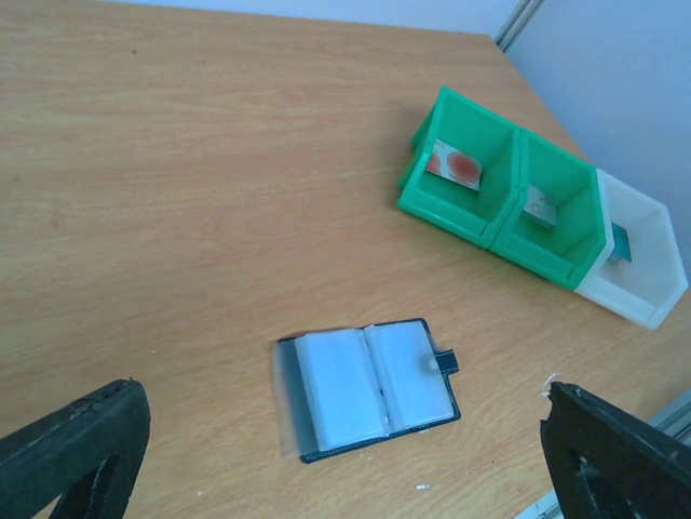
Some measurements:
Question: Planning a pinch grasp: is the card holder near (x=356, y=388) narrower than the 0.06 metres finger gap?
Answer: no

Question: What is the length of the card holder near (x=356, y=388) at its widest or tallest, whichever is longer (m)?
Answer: 0.161 metres

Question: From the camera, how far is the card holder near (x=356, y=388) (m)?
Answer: 0.365 metres

